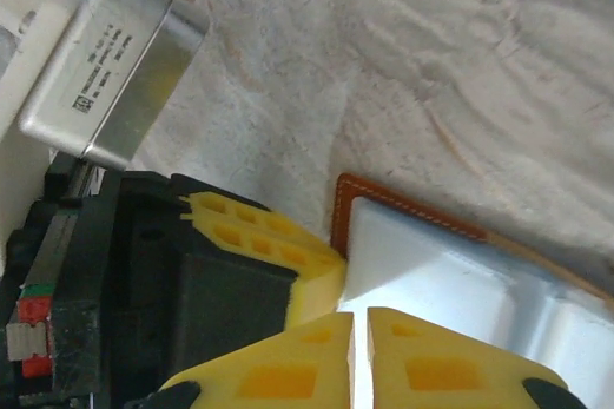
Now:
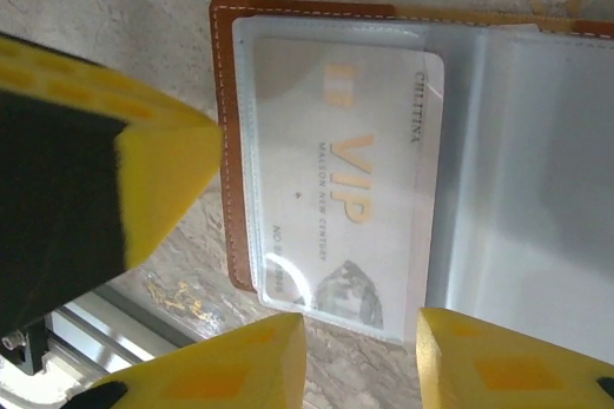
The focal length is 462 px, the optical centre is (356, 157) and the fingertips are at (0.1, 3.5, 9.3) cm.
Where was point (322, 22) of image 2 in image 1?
[424, 227]
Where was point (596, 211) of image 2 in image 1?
out of view
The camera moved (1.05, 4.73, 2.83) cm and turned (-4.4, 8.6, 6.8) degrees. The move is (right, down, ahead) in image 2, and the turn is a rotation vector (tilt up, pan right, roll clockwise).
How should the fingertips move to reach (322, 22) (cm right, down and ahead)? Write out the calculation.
Same point in image 1: (424, 227)
Lens distortion: small
Corrected for the turn = (424, 227) rotated by (4.4, -8.6, -6.8) degrees = (360, 186)
Parallax in y = 186 − 22 = 164 px
Pixels from centre = 186 − 157 = 29 px
Depth = (focal length × move down − pixels from centre × move ahead) / parallax = (462 × 4.73 − 29 × 2.83) / 164 = (2185.26 − 82.07) / 164 = 2103.19 / 164 = 12.8 cm
Right of the camera = (x − centre x) × depth / focal length = (322 − 356) × 12.8 / 462 = -0.9 cm
Down from the camera = (y − centre y) × depth / focal length = (22 − 157) × 12.8 / 462 = -3.7 cm
From the fingertips = (right, down, depth) − fingertips = (-0.9, -3.7, 12.8) − (0.1, 3.5, 9.3) = (-1.0, -7.2, 3.5) cm
Between the fingers? no
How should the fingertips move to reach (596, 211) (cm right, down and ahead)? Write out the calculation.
Same point in image 1: out of view, so can't triangulate
Depth ≈ 10.4 cm
Right of the camera = (x − centre x) × depth / focal length = (596 − 356) × 10.4 / 462 = 5.4 cm
Down from the camera = (y − centre y) × depth / focal length = (211 − 157) × 10.4 / 462 = 1.2 cm
From the fingertips = (right, down, depth) − fingertips = (5.4, 1.2, 10.4) − (0.1, 3.5, 9.3) = (5.3, -2.3, 1.1) cm
Between the fingers? no
